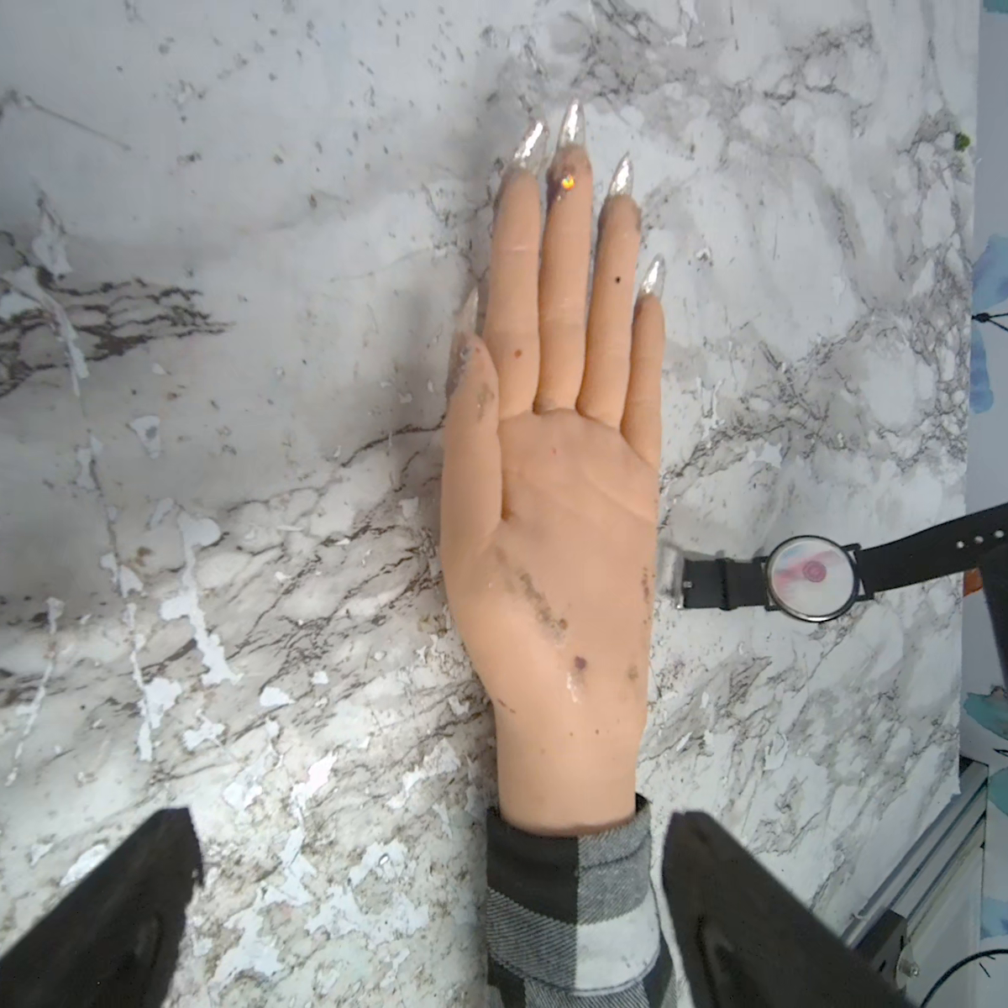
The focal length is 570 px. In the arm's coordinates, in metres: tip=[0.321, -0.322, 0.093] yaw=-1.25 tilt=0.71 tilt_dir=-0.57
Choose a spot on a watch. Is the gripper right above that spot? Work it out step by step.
Watch: at (813, 575)
Going straight down, the gripper lands at: (272, 695)
Offset right in the picture ~ 0.205 m
Offset up in the picture ~ 0.019 m
Picture right, in the arm's axes = (cos(yaw), sin(yaw)) = (cos(-1.25), sin(-1.25)) = (0.315, -0.949)
Picture up, in the arm's axes = (-sin(yaw), cos(yaw)) = (0.949, 0.315)
Move = offset right * picture right + offset up * picture up = 0.205 * (0.315, -0.949) + 0.019 * (0.949, 0.315) = (0.083, -0.189) m
Target = tip + move = (0.321, -0.322) + (0.083, -0.189) = (0.404, -0.511) m
Distance to move = sqrt(0.083**2 + (-0.189)**2) = 0.206 m
Lined up (within 0.02 m)? 0.206 >= 0.02, so no
